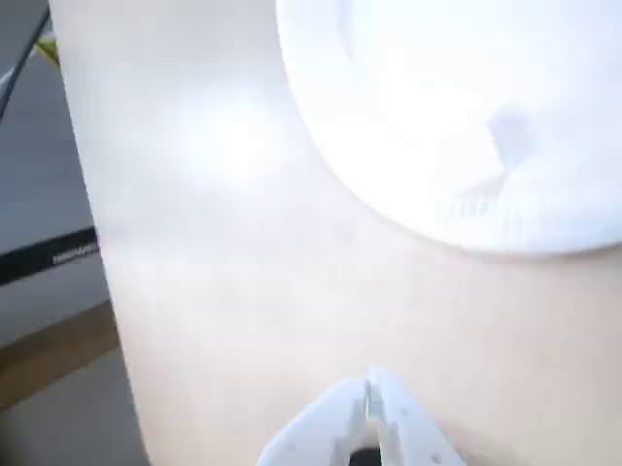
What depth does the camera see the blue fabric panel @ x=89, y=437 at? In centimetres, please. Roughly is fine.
This photo doesn't show any blue fabric panel.
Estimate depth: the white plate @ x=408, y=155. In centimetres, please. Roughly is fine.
around 21 cm
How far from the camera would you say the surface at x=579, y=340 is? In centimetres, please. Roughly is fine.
around 20 cm
